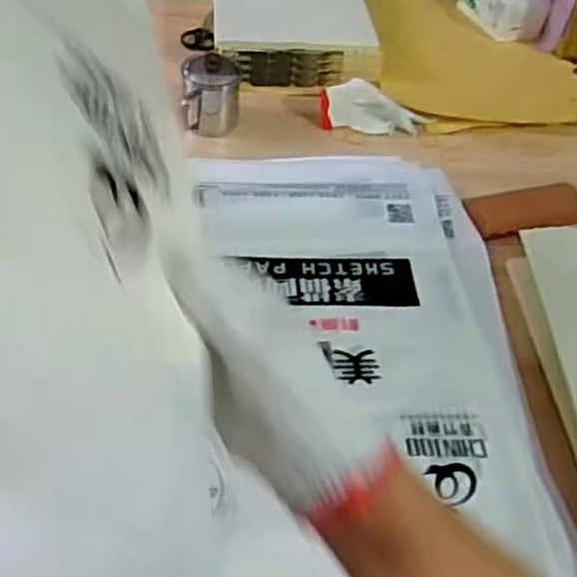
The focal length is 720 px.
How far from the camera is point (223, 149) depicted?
1.064 meters

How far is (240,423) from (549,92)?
1047 mm

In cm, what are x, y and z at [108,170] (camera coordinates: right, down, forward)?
(-7.4, -4.9, 29.0)

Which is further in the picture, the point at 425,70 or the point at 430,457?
the point at 425,70

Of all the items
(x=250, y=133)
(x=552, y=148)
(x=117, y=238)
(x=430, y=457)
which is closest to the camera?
(x=117, y=238)

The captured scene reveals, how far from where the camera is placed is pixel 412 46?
4.603 feet

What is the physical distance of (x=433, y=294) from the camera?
0.868 meters

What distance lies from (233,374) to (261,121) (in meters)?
0.794

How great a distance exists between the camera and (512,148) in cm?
115.3

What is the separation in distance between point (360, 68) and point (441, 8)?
0.310 metres

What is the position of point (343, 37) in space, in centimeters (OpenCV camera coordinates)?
(8.8, -39.8, 112.4)

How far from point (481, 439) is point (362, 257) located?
0.945 feet

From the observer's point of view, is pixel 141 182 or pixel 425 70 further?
pixel 425 70

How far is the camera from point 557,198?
982mm

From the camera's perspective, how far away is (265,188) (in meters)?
0.949

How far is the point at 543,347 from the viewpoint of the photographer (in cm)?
83.7

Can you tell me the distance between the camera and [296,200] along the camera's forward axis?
0.954 meters

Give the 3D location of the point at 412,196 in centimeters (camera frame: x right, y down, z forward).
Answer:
(16.2, -12.2, 95.6)

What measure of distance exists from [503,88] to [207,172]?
0.634 metres

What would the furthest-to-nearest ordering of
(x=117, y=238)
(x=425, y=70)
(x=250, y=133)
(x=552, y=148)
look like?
(x=425, y=70)
(x=552, y=148)
(x=250, y=133)
(x=117, y=238)

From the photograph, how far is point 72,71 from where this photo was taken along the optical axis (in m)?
0.274

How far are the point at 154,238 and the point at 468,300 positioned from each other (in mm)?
618
